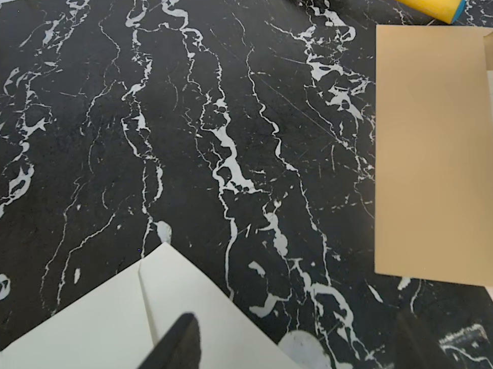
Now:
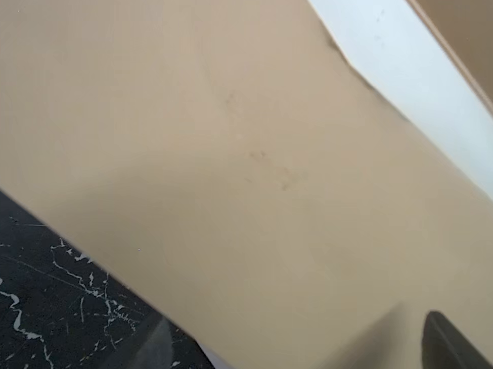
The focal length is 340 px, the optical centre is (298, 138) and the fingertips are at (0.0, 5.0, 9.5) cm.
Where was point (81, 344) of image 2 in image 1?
[334, 191]
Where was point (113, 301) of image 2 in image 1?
[362, 158]
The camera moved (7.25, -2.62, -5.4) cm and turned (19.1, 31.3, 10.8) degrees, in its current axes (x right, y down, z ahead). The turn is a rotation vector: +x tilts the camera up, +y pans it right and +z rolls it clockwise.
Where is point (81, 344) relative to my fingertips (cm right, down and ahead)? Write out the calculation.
Same point in image 1: (334, 191)
Lens distortion: small
With the camera's turn undone = (334, 191) rotated by (-19.1, -31.3, -10.8) degrees = (154, 343)
Shift in x = 154 - 81 = 73 px
Pixels from centre = 154 - 298 = -144 px
Depth = (focal length × move right - pixels from centre × move ahead) / shift = (340 × 7.25 - (-144) × (-5.4)) / 73 = (2465 - 777.6) / 73 = 1687.4 / 73 = 23.1 cm
Right of the camera ≈ -14.8 cm
Down from the camera ≈ 13.2 cm
Offset = (right, down, depth) - fingertips = (-14.8, 13.2, 23.1) - (0.0, 5.0, 9.5) = (-14.8, 8.2, 13.6) cm
Is that point where the fingertips would close? no
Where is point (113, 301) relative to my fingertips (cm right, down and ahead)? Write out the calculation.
Same point in image 1: (362, 158)
Lens distortion: small
With the camera's turn undone = (362, 158) rotated by (-19.1, -31.3, -10.8) degrees = (182, 290)
Shift in x = 182 - 113 = 69 px
Pixels from centre = 182 - 298 = -116 px
Depth = (focal length × move right - pixels from centre × move ahead) / shift = (340 × 7.25 - (-116) × (-5.4)) / 69 = (2465 - 626.4) / 69 = 1838.6 / 69 = 26.6 cm
Right of the camera ≈ -14.5 cm
Down from the camera ≈ 11.9 cm
Offset = (right, down, depth) - fingertips = (-14.5, 11.9, 26.6) - (0.0, 5.0, 9.5) = (-14.5, 6.9, 17.1) cm
Is that point where the fingertips would close? no
